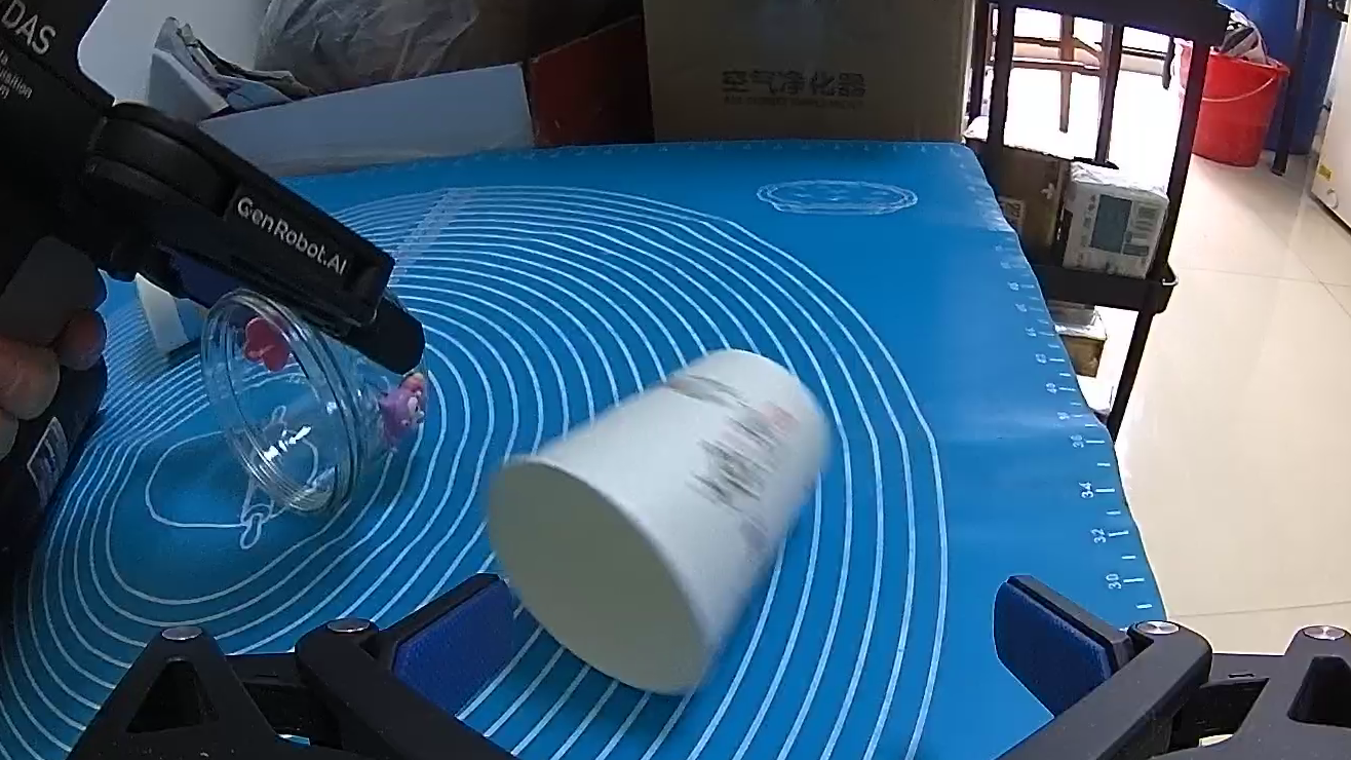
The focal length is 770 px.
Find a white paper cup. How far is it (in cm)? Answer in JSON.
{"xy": [640, 529], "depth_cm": 13.9}
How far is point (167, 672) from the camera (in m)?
0.07
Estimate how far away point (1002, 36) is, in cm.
53.0
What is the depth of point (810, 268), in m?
0.37
